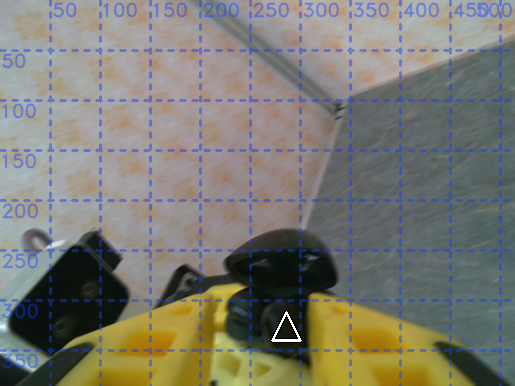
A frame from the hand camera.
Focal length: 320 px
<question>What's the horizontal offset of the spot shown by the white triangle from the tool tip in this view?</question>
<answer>Right 0.3 inches</answer>
